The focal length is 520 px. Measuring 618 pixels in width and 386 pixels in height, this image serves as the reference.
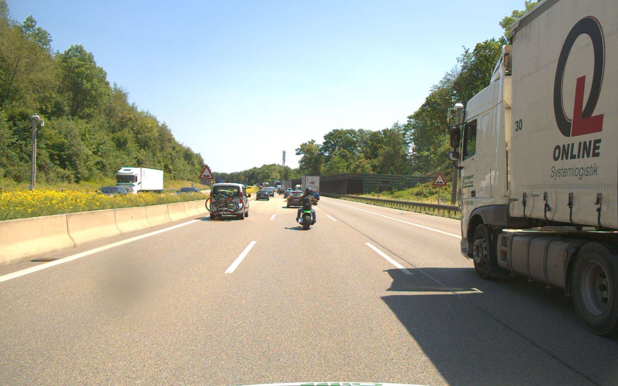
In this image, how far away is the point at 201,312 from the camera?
6.61 m

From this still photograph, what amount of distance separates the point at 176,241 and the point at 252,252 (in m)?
3.60

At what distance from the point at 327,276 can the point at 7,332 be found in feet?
17.5

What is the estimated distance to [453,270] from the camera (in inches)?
416

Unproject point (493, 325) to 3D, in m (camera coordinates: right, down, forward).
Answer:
(2.12, 1.52, 6.14)

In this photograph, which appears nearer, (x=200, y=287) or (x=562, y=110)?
(x=562, y=110)

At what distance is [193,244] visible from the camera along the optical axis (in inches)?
580

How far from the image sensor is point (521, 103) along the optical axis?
26.0ft

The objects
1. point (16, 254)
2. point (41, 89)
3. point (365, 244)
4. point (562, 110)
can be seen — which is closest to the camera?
point (562, 110)

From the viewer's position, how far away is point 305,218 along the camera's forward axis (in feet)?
66.1

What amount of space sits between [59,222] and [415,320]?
9.91m

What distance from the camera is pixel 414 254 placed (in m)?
13.1

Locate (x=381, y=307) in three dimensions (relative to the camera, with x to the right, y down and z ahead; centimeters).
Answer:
(90, 151, 699)

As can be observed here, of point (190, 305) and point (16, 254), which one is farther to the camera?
point (16, 254)

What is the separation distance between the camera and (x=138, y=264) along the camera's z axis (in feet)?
35.2

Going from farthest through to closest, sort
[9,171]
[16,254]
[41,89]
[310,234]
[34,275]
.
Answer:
[41,89], [9,171], [310,234], [16,254], [34,275]

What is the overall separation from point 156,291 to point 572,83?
6.37 m

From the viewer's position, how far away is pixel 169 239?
16.1 meters

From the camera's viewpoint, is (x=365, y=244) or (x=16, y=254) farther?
(x=365, y=244)

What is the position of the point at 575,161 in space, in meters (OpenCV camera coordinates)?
(3.16, -0.33, 6.27)

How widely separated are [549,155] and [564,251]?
140 cm

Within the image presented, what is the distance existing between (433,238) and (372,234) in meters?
2.43

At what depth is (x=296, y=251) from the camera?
1341 cm
